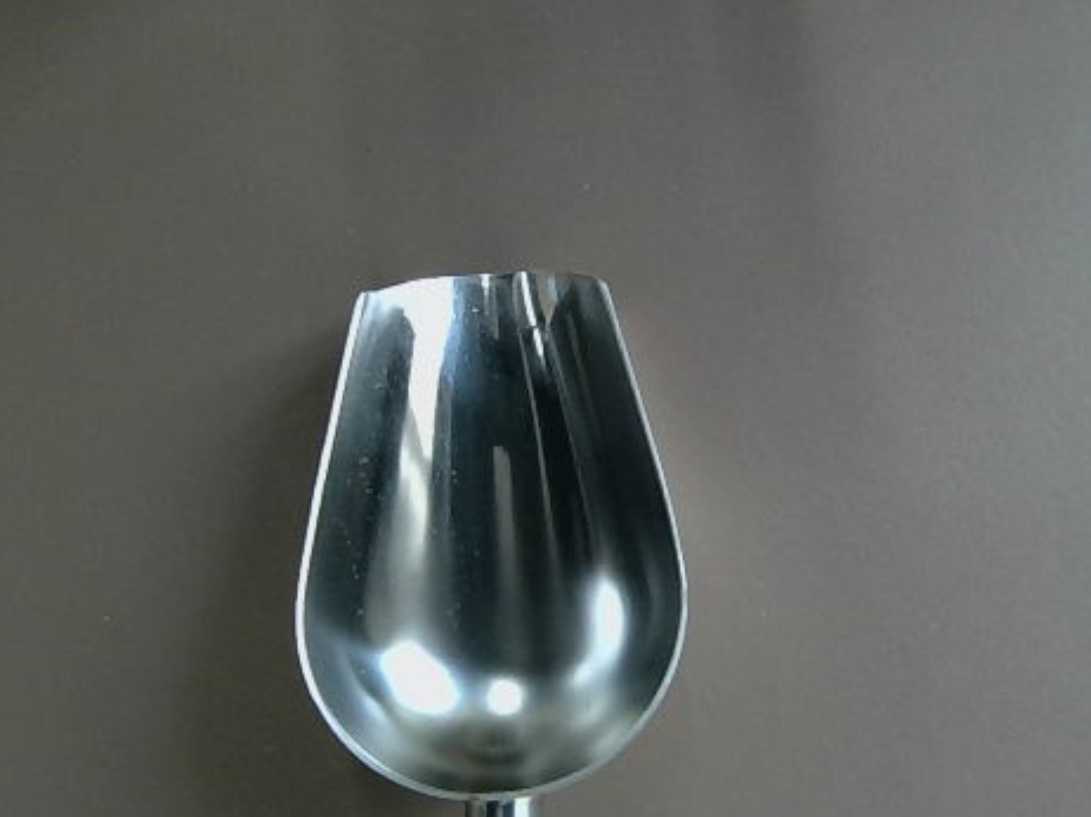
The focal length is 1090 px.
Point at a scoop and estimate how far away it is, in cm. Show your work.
Position in the image: (492, 596)
Opposite edges: (301, 661), (674, 661)
Span in pixels = 674 − 301 = 373 px
True span ≈ 9.2 cm
Depth = focal length × true span / span in pixels = 1090 × 9.2 / 373 = 26.9 cm
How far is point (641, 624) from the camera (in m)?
0.277
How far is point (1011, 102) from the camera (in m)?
0.317
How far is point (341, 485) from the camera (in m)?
0.286
